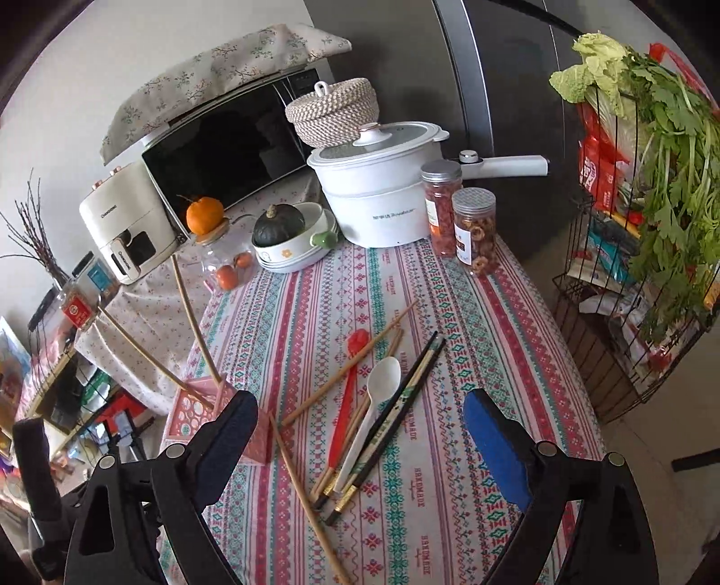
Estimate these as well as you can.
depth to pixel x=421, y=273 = 0.416 meters
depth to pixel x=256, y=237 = 0.476 meters
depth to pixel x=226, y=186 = 0.535 meters
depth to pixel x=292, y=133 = 0.543 meters
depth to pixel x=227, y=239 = 0.489 meters
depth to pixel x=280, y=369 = 0.370 meters
